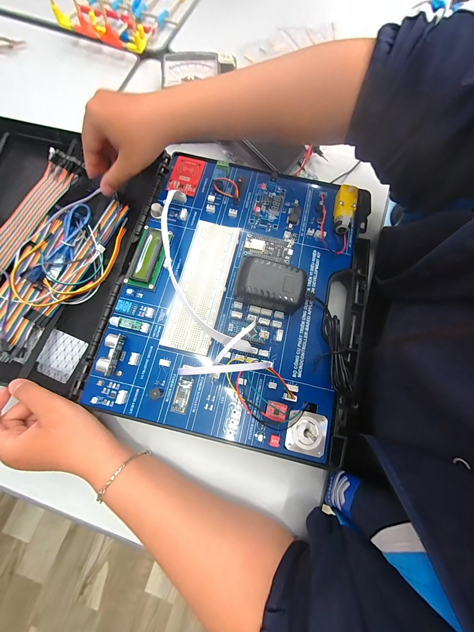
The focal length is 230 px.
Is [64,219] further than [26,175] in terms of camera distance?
No

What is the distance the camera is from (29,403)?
0.753 feet

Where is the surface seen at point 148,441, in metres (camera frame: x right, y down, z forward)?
(-0.107, 0.152, 0.284)

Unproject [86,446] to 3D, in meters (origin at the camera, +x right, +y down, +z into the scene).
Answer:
(-0.146, 0.127, 0.228)

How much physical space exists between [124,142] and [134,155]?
1.3 cm

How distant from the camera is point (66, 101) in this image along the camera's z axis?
48.4 cm

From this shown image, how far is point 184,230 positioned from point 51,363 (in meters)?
0.228

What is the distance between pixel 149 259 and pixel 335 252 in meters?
0.238

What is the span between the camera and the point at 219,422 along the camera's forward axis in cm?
25.4

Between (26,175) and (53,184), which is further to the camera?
(26,175)

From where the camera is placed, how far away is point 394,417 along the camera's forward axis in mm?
236

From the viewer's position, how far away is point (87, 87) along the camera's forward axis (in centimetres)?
46.1

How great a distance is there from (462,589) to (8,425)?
371 mm

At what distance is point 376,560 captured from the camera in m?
0.172

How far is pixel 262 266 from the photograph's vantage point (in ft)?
0.859

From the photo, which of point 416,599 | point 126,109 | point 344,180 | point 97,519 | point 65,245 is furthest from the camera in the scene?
point 344,180

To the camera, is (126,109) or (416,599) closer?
(416,599)

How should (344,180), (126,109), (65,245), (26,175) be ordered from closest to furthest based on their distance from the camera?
1. (126,109)
2. (65,245)
3. (344,180)
4. (26,175)

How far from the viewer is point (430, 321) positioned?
0.213m

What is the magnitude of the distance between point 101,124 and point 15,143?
0.881ft

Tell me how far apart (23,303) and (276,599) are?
0.396 m

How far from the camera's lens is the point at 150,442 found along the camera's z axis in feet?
0.929

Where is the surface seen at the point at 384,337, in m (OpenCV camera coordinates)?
(0.170, 0.024, 0.270)
